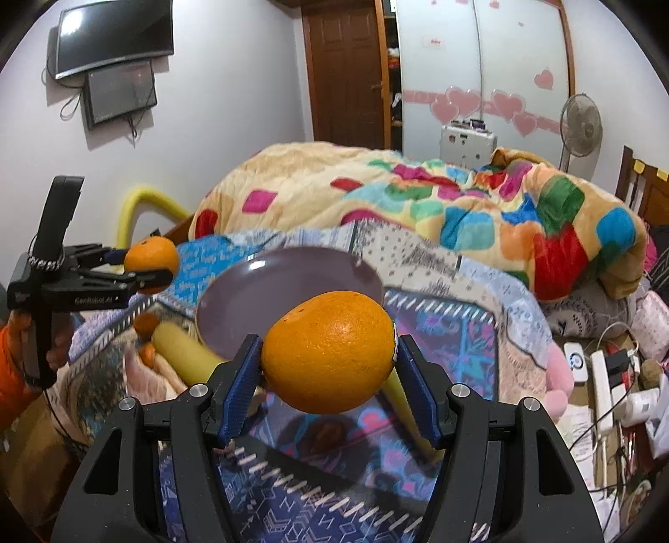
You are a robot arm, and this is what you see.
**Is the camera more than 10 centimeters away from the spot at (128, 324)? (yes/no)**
Yes.

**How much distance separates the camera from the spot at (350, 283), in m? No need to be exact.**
I'd say 0.28 meters.

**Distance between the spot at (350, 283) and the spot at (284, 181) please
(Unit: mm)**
Straight line: 508 millimeters.

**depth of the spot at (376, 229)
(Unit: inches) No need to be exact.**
The camera is 17 inches from the spot at (376, 229).

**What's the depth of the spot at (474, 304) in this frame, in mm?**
The spot at (474, 304) sits about 243 millimeters away.

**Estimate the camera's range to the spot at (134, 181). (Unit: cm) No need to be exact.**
Approximately 99 centimeters.

